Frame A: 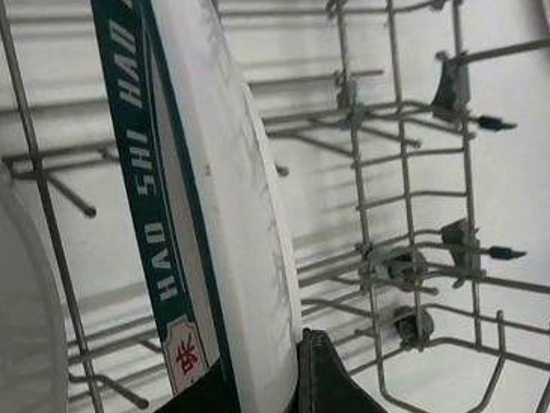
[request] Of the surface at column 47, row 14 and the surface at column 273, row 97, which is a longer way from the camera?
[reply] the surface at column 273, row 97
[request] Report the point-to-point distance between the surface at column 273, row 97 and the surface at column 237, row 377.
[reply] 0.313 m
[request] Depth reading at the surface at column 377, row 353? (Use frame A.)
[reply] 0.446 m
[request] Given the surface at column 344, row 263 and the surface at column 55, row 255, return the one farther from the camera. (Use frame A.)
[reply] the surface at column 344, row 263
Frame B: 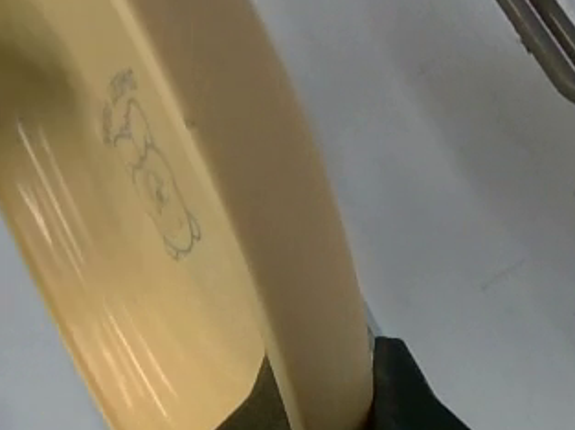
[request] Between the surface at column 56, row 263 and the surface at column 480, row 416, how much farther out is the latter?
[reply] 0.123 m
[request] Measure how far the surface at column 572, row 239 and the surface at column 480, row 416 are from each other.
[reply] 0.109 m
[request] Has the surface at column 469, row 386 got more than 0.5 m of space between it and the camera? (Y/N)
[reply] N
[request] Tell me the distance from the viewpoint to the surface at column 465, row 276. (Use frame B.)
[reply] 0.369 m
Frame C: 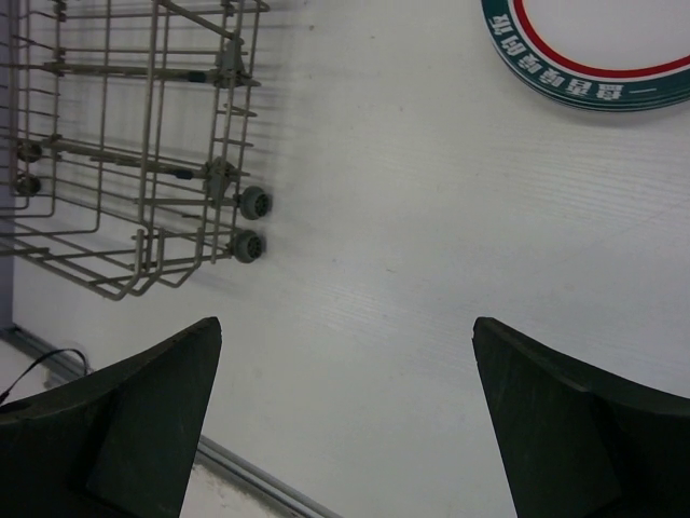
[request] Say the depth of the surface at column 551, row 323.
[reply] 0.336 m
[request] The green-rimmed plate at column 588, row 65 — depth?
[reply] 0.298 m
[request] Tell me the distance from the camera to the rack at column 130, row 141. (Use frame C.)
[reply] 0.557 m
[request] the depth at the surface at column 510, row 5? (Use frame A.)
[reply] 0.523 m
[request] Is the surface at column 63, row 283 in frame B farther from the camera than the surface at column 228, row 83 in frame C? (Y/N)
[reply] N
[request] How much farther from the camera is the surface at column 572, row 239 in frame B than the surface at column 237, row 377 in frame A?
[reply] 0.232 m
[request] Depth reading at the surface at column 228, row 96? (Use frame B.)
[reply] 0.089 m
